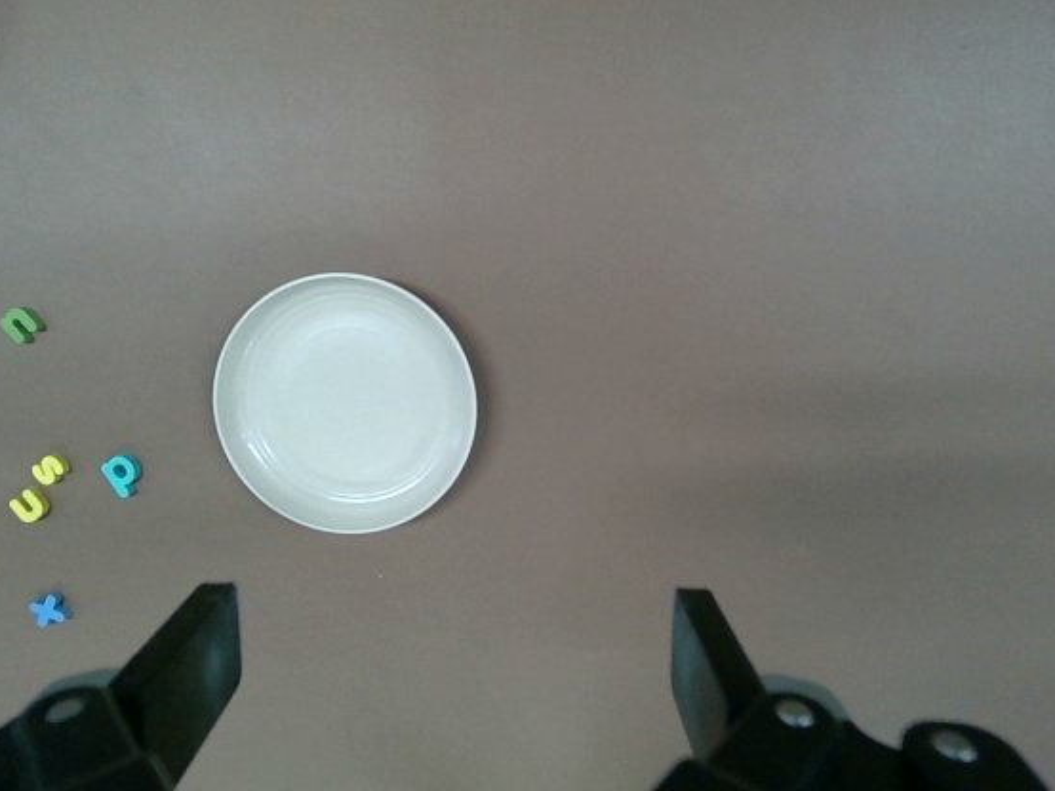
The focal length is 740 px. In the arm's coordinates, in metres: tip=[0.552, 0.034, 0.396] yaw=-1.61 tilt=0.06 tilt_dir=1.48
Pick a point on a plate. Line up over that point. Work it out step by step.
Plate: pixel (343, 380)
Where the gripper would land: (522, 355)
Offset right in the image ≈ -0.137 m
Offset up in the image ≈ -0.017 m
Image right, in the arm's axes = (cos(yaw), sin(yaw)) = (cos(-1.61), sin(-1.61)) = (-0.039, -0.999)
Image up, in the arm's axes = (-sin(yaw), cos(yaw)) = (0.999, -0.039)
Move = offset right × image right + offset up × image up = -0.137 × (-0.039, -0.999) + (-0.017) × (0.999, -0.039) = (-0.012, 0.138) m
Target = tip + move = (0.552, 0.034) + (-0.012, 0.138) = (0.540, 0.172) m
Distance to move = √((-0.012)² + 0.138²) = 0.139 m
Lined up to begin with (within 0.02 m)? 0.139 ≥ 0.02, so no
